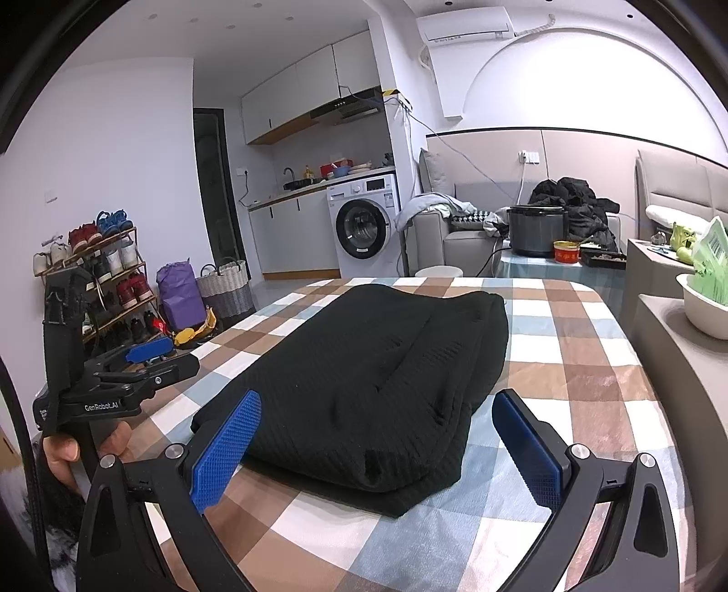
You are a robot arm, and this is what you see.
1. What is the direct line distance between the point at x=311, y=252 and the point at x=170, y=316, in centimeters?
192.9
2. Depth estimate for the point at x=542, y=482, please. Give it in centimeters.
6.1
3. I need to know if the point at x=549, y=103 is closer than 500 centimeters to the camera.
yes
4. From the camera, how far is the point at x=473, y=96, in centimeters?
227.4
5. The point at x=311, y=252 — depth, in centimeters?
311.3
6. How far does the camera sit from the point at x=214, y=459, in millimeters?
65
